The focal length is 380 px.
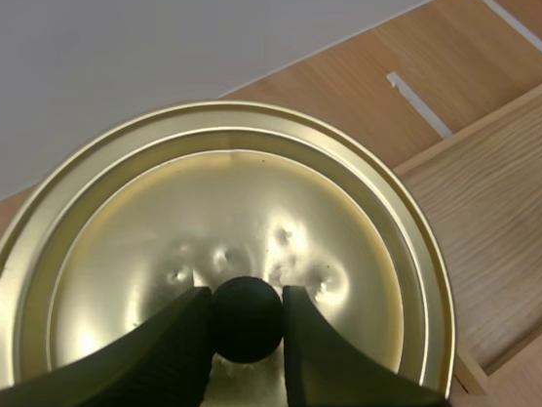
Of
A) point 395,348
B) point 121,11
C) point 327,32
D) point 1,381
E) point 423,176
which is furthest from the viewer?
point 327,32

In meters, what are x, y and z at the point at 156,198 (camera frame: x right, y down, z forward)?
(-0.044, -0.002, 0.148)

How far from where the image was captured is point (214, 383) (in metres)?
0.133

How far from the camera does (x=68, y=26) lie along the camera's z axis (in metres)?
0.231

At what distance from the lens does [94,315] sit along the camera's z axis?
0.445ft

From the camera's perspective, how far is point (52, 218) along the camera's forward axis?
0.137 metres

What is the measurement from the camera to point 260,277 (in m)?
0.142

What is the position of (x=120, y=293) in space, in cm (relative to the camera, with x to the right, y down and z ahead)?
(-5.4, 3.2, 13.8)

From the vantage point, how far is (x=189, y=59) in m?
0.293

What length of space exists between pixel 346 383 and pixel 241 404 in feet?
0.286

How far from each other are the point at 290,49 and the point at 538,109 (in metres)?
0.238

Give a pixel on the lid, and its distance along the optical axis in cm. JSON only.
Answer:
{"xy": [231, 196], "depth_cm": 15.0}

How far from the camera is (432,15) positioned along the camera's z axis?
0.399 meters

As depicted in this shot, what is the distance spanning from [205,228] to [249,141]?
3.9 centimetres

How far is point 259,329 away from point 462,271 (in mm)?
218

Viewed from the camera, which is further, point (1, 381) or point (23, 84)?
point (23, 84)

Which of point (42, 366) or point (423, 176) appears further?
point (423, 176)

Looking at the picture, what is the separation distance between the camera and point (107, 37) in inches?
9.68
